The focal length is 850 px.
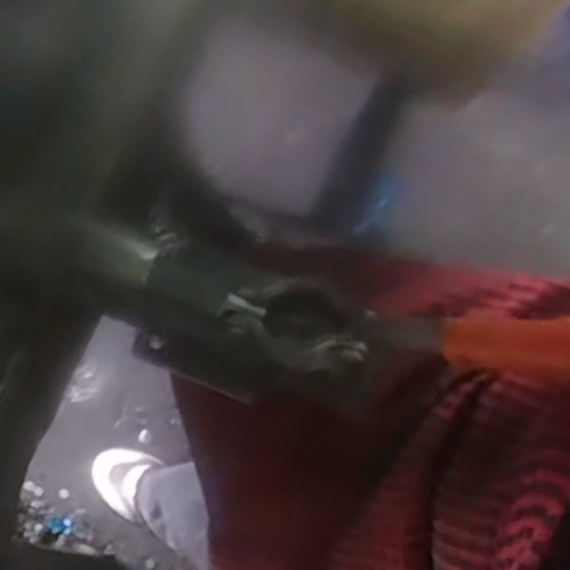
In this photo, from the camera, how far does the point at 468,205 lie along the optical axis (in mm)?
1256

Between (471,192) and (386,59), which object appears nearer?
(386,59)

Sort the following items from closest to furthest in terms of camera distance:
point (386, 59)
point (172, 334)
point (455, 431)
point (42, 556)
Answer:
point (172, 334) → point (455, 431) → point (42, 556) → point (386, 59)

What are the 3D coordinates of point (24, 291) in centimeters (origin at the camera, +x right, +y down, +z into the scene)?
(-15.4, 0.4, 48.5)

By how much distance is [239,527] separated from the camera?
0.724 metres

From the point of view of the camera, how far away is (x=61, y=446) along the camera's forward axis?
1177mm

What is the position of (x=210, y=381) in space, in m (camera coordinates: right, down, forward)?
(-0.040, 0.052, 0.450)

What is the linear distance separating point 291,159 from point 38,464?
568 mm

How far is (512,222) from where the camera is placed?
1283 millimetres

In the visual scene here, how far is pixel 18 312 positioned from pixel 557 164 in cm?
93.5

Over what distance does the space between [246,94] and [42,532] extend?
0.666m

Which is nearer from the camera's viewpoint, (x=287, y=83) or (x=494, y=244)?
(x=287, y=83)

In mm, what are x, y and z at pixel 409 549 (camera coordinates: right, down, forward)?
(73, 157, 507)

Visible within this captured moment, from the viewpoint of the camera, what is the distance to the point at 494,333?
344 millimetres

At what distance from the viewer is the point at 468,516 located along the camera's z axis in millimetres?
472

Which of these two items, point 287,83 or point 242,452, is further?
point 287,83

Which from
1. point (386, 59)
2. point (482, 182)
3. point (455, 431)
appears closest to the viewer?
point (455, 431)

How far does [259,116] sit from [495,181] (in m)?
0.345

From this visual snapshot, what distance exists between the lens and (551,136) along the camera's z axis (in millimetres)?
1208

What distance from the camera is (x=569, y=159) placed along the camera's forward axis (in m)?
1.231

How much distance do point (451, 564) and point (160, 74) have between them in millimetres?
828

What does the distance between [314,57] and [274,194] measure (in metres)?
0.242

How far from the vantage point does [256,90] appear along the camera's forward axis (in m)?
1.157
